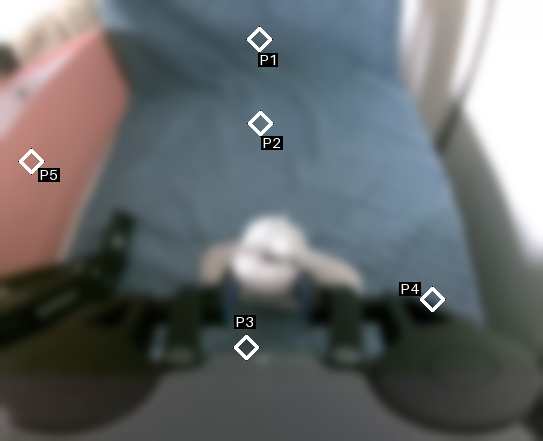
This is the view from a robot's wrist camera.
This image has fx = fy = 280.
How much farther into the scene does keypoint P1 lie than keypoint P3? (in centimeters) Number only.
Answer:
10
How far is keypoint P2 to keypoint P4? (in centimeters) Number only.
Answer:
23
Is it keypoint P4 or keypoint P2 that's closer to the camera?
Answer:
keypoint P4
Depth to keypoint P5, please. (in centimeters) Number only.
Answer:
18
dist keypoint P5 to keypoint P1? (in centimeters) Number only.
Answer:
28
